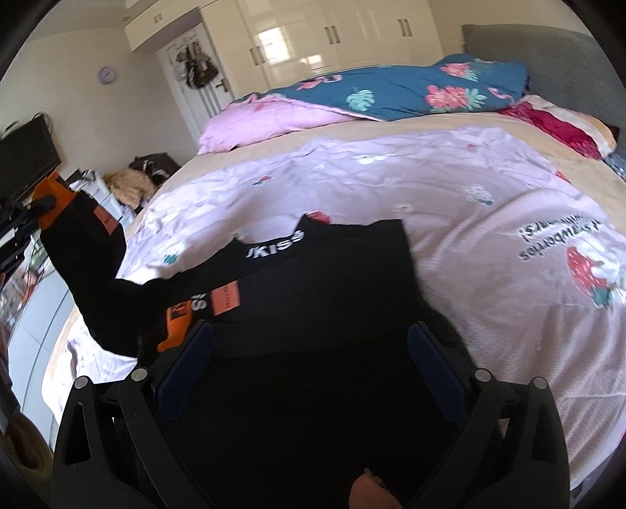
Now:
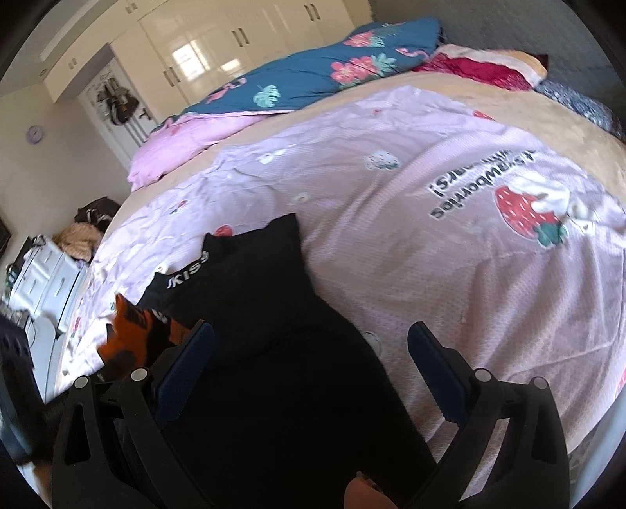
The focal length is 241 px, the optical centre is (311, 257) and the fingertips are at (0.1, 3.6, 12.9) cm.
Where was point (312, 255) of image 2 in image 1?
[421, 264]
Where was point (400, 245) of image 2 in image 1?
[495, 275]
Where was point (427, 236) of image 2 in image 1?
[516, 273]
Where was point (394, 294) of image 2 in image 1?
[491, 315]
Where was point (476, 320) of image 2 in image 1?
[549, 349]
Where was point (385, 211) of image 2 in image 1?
[483, 242]
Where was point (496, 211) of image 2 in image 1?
[566, 267]
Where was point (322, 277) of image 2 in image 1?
[429, 286]
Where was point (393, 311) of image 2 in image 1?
[491, 330]
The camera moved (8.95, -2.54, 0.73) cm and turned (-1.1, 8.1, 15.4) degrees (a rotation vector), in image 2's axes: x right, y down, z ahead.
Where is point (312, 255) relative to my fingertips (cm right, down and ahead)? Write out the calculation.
In image 1: (421, 264)
Lens distortion: too large to triangulate
Estimated depth ≈ 28.5 cm
Right of the camera = (x - centre x) * depth / focal length = (312 - 311) * 28.5 / 241 = 0.1 cm
Down from the camera = (y - centre y) * depth / focal length = (255 - 257) * 28.5 / 241 = -0.2 cm
Offset = (right, down, depth) - fingertips = (0.1, -0.2, 28.5) - (0.1, 3.6, 12.9) = (0.0, -3.8, 15.6) cm
Between the fingers? no
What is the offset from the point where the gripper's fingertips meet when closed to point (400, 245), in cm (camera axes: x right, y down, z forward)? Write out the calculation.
In image 1: (495, 275)
Lens distortion: too large to triangulate
Estimated depth ≈ 25.0 cm
Right of the camera ≈ 9.7 cm
Down from the camera ≈ -1.3 cm
Offset = (right, down, depth) - fingertips = (9.7, -1.3, 25.0) - (0.1, 3.6, 12.9) = (9.6, -4.9, 12.1) cm
Between the fingers? no
